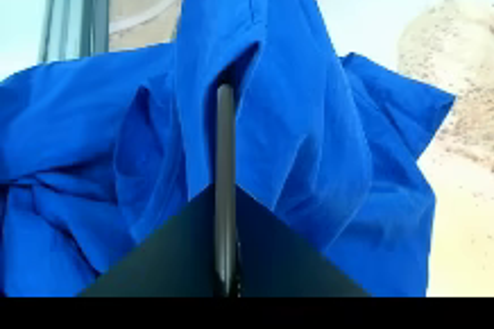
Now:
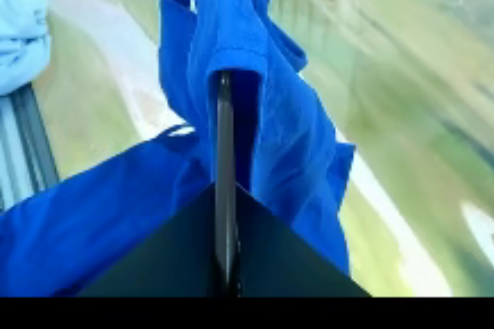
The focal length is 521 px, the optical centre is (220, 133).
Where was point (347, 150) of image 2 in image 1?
[447, 97]
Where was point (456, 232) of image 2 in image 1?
out of view
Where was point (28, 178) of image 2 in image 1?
[77, 50]
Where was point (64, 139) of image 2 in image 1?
[125, 19]
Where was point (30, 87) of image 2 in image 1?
out of view
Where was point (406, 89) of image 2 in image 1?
out of view
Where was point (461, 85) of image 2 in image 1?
out of view
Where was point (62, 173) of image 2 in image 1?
[112, 53]
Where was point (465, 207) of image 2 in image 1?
out of view
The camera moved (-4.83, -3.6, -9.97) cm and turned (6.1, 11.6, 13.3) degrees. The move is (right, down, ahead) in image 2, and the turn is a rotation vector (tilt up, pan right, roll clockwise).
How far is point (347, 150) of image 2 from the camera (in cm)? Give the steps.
Same point in image 1: (447, 97)
Lens distortion: small
Without the rotation = (447, 97) rotated by (-6.1, -11.6, -13.3) degrees = (323, 117)
Shift in y = 117 - 150 = -33 px
Pixels from centre = 117 - 133 = -16 px
Depth = (focal length * move down - pixels from centre * move ahead) / shift = (521 * (-3.6) - (-16) * (-9.97)) / (-33) = (-1875.6 - 159.52) / (-33) = -2035.12 / (-33) = 61.7 cm
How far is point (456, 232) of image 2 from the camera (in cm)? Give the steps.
Same point in image 1: out of view, so can't triangulate
Depth by eye ~ 54.1 cm
